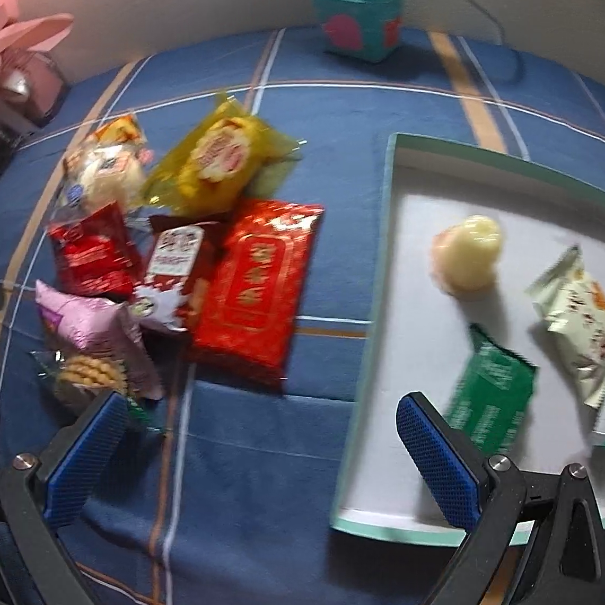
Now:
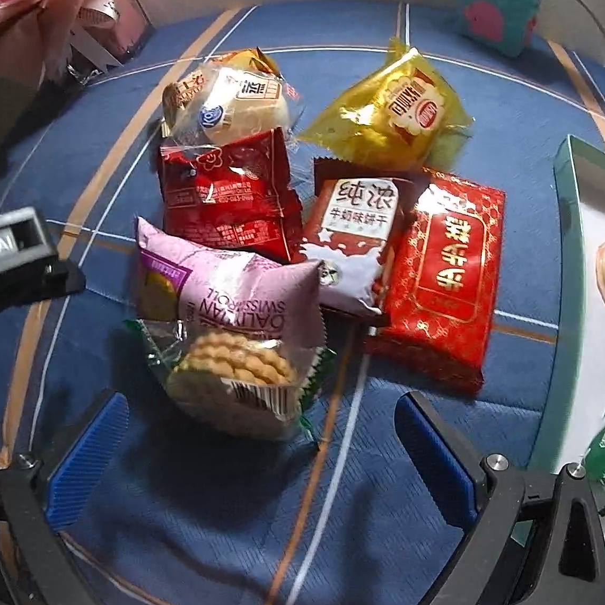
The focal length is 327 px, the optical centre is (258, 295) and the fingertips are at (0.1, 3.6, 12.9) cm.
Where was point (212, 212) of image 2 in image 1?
[80, 271]
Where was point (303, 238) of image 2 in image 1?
[138, 281]
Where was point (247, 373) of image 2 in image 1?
[89, 380]
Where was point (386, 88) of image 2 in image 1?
[198, 145]
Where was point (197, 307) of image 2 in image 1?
[65, 340]
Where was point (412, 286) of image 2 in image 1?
[219, 306]
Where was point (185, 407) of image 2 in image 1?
[69, 408]
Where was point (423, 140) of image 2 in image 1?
[230, 182]
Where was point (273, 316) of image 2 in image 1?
[103, 341]
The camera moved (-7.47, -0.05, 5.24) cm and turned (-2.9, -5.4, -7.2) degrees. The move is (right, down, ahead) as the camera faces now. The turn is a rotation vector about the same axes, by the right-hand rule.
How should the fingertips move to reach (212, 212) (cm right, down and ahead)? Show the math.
Same point in image 1: (80, 271)
Lens distortion: too large to triangulate
Depth by eye ≈ 14.8 cm
Right of the camera = (x - centre x) × depth / focal length = (212 - 258) × 14.8 / 327 = -2.1 cm
Down from the camera = (y - centre y) × depth / focal length = (212 - 295) × 14.8 / 327 = -3.8 cm
Offset = (right, down, depth) - fingertips = (-2.1, -3.8, 14.8) - (0.1, 3.6, 12.9) = (-2.2, -7.4, 1.9) cm
Would closing now pinch that exact spot? no
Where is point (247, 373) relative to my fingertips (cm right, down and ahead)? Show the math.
Same point in image 1: (89, 380)
Lens distortion: too large to triangulate
Depth by eye ≈ 10.8 cm
Right of the camera = (x - centre x) × depth / focal length = (247 - 258) × 10.8 / 327 = -0.4 cm
Down from the camera = (y - centre y) × depth / focal length = (373 - 295) × 10.8 / 327 = 2.6 cm
Offset = (right, down, depth) - fingertips = (-0.4, 2.6, 10.8) - (0.1, 3.6, 12.9) = (-0.5, -1.0, -2.1) cm
Would closing now pinch that exact spot? maybe
